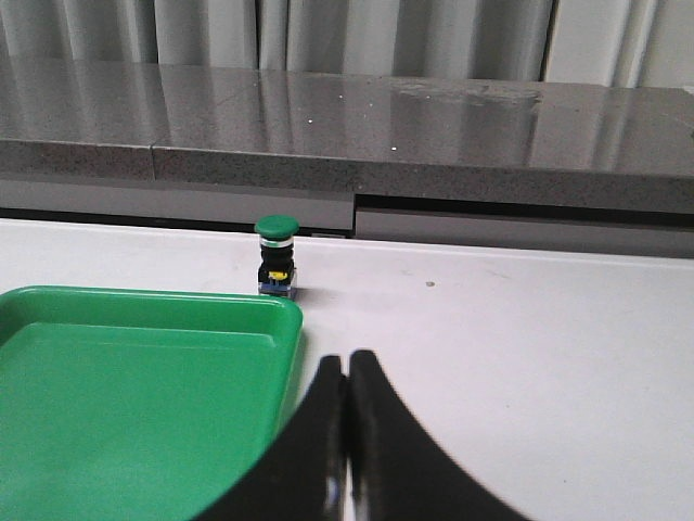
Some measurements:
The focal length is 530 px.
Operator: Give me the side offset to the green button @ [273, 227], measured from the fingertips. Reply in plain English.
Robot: The side offset from the fingertips to the green button @ [273, 227] works out to 63 mm left.
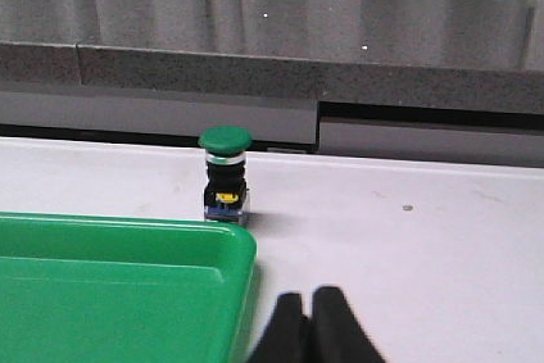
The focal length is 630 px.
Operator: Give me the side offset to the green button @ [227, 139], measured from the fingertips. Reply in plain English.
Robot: The side offset from the fingertips to the green button @ [227, 139] works out to 59 mm left.
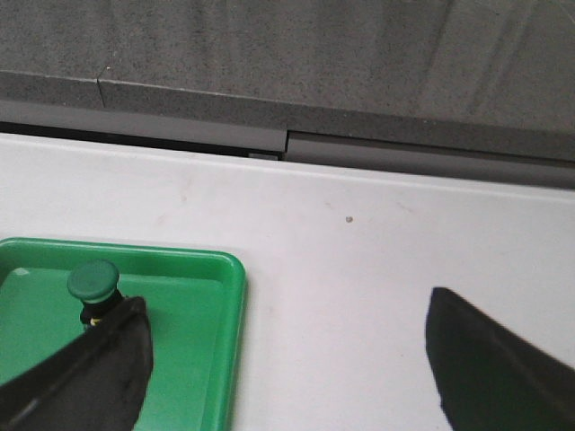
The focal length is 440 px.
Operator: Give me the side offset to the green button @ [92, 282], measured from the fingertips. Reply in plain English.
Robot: The side offset from the fingertips to the green button @ [92, 282] works out to 154 mm left.
